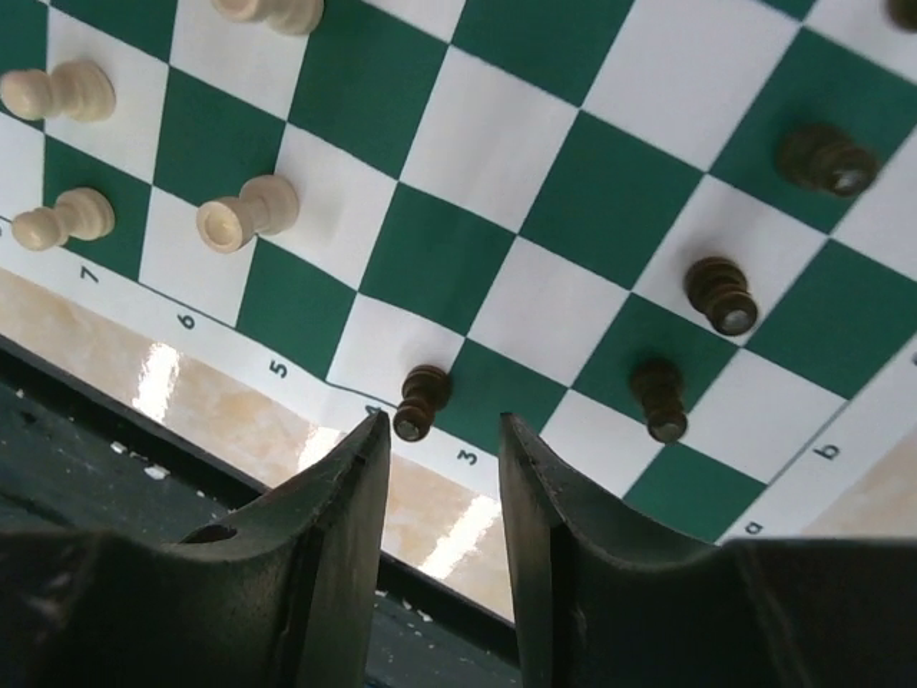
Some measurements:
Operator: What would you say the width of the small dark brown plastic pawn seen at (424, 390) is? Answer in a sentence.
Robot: I'd say 1.2 centimeters.
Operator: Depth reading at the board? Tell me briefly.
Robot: Around 15.4 centimeters.
